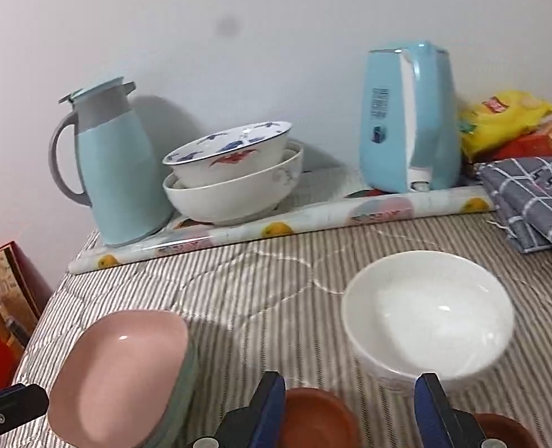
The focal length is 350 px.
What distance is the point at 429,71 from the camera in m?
0.319

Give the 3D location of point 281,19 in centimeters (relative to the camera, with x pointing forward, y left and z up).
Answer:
(46.2, 0.9, 31.4)

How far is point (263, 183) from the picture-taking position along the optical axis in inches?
15.76

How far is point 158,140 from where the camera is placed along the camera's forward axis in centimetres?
56.0

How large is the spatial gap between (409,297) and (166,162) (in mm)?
334

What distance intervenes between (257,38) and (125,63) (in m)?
0.218

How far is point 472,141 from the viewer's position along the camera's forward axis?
1.438 ft

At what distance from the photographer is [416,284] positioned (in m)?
0.260

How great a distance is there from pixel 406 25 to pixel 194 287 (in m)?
0.483

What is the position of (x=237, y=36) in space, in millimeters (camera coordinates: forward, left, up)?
(477, 72, 292)

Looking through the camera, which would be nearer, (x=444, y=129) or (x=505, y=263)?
(x=505, y=263)

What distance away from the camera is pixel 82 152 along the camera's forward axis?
43.2 cm

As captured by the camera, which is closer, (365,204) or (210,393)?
(210,393)

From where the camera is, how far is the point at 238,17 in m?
0.462

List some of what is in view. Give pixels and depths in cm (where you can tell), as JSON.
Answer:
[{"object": "white bowl", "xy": [427, 320], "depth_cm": 24.8}, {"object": "blue kettle", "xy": [411, 119]}, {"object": "smaller brown cup", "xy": [509, 435]}, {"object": "larger brown dish", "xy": [312, 438], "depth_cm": 19.9}]

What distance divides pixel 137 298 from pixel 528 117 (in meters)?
0.593

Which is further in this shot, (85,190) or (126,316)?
(85,190)

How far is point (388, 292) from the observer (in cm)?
26.1
